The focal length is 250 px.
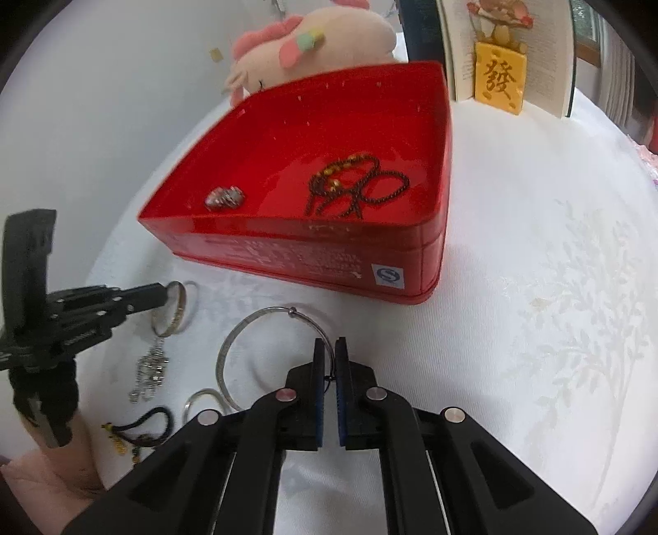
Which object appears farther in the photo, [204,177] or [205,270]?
[204,177]

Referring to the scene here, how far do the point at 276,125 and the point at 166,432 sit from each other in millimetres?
379

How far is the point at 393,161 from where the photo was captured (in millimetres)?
201

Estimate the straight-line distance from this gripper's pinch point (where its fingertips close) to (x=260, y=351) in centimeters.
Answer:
5.3

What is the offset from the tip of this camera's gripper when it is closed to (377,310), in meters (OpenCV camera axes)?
(0.027, -0.019, 0.015)

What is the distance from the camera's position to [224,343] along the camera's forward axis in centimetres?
16.8

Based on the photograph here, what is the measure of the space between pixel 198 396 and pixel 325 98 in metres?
0.329

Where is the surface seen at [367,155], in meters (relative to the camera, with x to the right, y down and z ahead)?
(0.037, -0.116, 0.212)

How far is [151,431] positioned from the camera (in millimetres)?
150

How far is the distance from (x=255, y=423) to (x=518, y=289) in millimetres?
149

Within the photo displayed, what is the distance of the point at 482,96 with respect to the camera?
21.3 cm

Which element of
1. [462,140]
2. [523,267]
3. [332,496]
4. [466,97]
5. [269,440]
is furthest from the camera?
[466,97]

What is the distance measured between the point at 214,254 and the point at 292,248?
3.38 inches

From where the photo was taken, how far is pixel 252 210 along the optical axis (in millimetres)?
227

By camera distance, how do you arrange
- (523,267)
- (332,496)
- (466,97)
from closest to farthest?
(332,496)
(523,267)
(466,97)

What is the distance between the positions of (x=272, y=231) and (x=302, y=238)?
0.016 metres

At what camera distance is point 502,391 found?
3.87 inches

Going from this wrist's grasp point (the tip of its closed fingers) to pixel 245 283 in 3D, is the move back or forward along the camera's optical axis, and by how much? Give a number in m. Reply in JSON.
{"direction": "forward", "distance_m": 0.058}

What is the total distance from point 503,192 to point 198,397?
27.6 centimetres

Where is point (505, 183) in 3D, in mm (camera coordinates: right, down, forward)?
(142, -78, 155)

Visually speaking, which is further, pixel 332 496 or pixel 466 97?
pixel 466 97

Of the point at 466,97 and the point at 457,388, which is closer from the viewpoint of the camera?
the point at 457,388

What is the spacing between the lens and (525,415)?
86 mm

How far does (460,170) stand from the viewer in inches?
6.86

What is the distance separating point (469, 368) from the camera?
111 millimetres

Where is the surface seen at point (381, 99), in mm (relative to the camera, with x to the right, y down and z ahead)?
(60, -203, 226)

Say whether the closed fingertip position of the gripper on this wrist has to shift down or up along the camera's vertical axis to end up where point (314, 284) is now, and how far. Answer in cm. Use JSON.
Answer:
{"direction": "up", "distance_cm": 3.4}
